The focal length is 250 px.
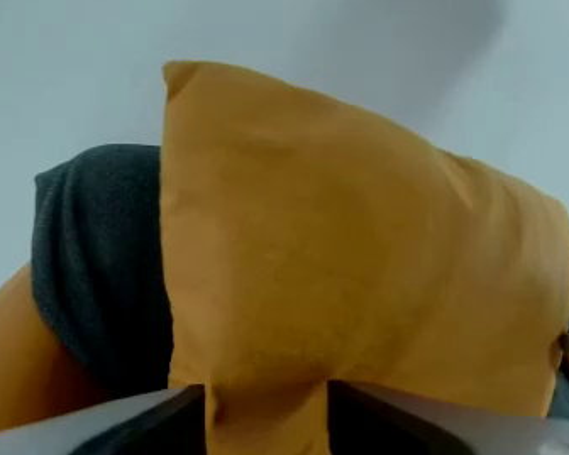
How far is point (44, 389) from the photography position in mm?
123

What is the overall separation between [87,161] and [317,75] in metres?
0.24

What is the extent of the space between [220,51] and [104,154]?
14.9 centimetres

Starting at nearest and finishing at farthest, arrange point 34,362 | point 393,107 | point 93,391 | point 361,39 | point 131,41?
point 34,362, point 93,391, point 131,41, point 361,39, point 393,107

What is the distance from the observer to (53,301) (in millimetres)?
159

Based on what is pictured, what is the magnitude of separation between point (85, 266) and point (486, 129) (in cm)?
52.0

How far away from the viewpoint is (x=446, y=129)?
0.31m

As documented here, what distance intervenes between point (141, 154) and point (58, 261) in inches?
4.82

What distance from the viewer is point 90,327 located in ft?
0.57

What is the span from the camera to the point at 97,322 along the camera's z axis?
0.587 ft

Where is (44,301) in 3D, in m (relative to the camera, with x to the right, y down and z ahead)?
(-0.199, 0.057, 0.155)

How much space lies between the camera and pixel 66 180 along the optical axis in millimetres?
187

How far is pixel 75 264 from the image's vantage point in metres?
0.17

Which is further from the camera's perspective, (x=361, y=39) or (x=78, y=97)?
(x=361, y=39)

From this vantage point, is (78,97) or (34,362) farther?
(78,97)

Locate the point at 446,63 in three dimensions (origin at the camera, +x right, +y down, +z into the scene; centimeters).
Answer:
(20.4, -21.0, 27.2)

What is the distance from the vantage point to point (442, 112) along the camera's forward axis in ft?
0.97

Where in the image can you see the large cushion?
(358, 257)
